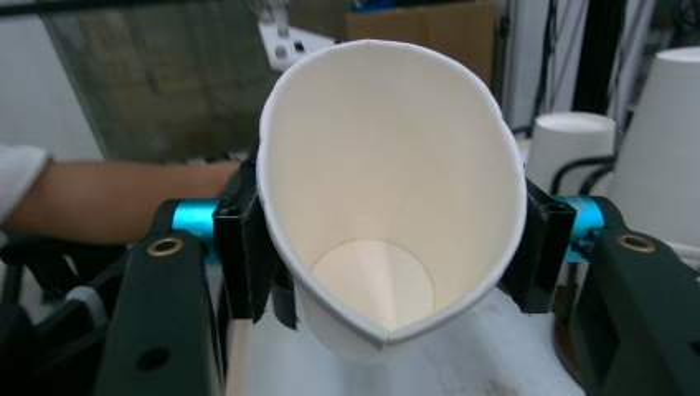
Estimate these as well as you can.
Is distance camera to the spot at pixel (534, 37) smaller than 900 millimeters? Answer yes or no.

no

Please give distance of the spot at pixel (104, 261) from the spot at pixel (114, 284). Use a full sentence.

The Euclidean distance from the spot at pixel (104, 261) to the spot at pixel (114, 284) measures 427 millimeters.

the spot at pixel (114, 284) further than 200 millimeters from cam
Answer yes or no.

no

Please estimate how far the spot at pixel (534, 37) lies from the spot at pixel (600, 155). Use a full sentence.

Measured in 3D, the distance from the spot at pixel (534, 37) to the spot at pixel (600, 155) is 1818 millimeters.

depth of the spot at pixel (104, 261)
Use a full sentence.

The z-distance from the camera to the spot at pixel (104, 261) is 421 millimeters.

